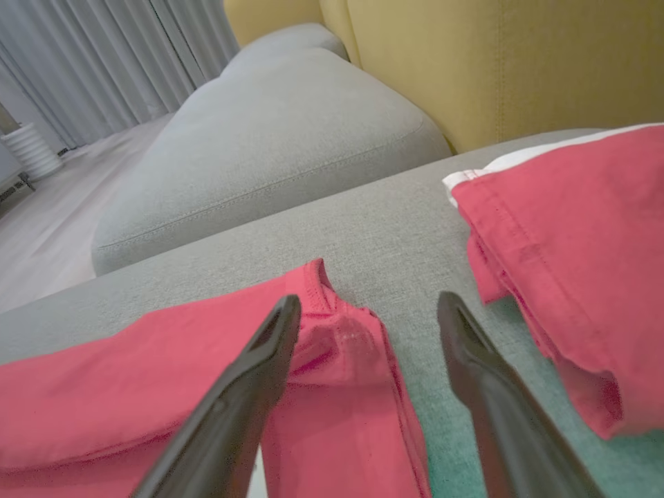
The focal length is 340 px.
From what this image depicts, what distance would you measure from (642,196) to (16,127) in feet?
12.097

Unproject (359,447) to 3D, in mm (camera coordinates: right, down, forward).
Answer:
(9, 70, 114)

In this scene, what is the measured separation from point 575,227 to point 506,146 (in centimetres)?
21.3

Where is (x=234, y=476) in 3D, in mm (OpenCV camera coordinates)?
(-18, 41, 60)

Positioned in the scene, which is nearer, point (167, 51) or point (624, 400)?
point (624, 400)

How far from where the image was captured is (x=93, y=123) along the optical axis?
3330 mm

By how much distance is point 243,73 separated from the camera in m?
1.102

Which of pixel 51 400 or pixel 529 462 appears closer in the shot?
pixel 529 462

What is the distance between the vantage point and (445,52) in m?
0.452

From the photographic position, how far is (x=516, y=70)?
364 millimetres

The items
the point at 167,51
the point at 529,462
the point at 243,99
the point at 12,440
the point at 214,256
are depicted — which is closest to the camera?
the point at 529,462

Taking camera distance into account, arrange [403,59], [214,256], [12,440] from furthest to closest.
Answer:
1. [403,59]
2. [214,256]
3. [12,440]

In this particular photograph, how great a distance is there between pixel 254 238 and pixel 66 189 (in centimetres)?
256.4

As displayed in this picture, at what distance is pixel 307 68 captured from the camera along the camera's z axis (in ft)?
2.874

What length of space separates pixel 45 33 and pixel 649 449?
4127 millimetres

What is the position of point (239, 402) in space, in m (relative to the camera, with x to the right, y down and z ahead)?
(-0.019, 0.032, 0.070)

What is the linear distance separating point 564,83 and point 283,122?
38.5 cm

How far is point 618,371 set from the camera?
0.088 m

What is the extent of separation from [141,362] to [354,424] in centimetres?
10.9

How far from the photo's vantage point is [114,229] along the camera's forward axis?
49.4 cm

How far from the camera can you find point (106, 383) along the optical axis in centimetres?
16.3

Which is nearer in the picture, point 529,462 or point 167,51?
point 529,462

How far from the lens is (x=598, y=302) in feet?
0.347
